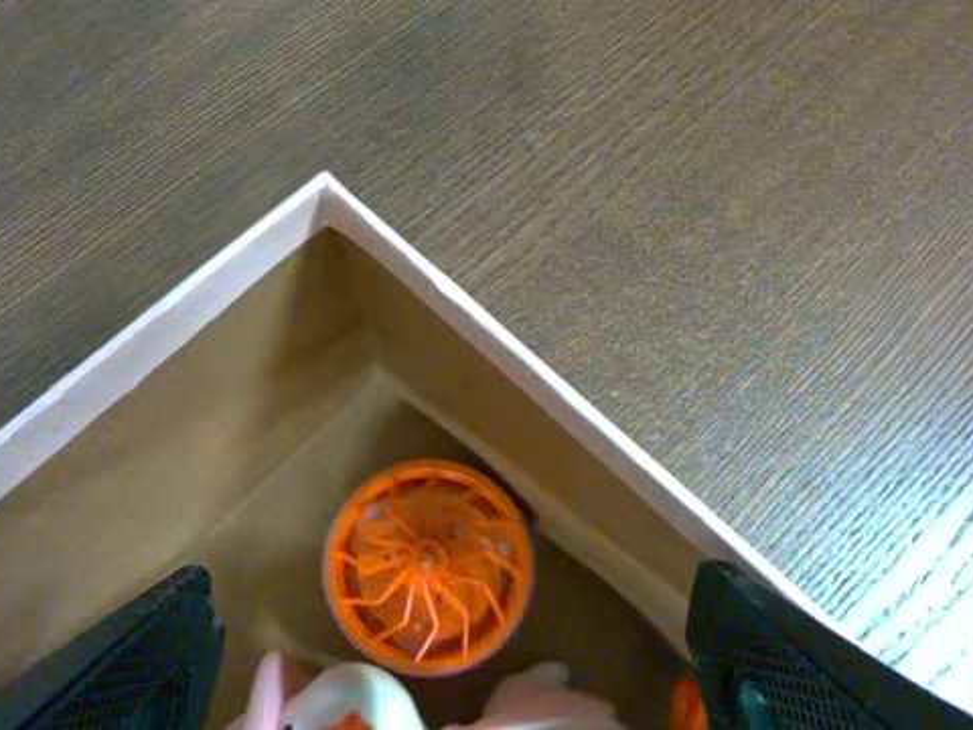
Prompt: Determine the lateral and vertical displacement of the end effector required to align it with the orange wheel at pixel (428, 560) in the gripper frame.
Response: left by 7mm / down by 38mm

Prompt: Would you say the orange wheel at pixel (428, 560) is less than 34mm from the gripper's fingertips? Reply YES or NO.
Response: NO

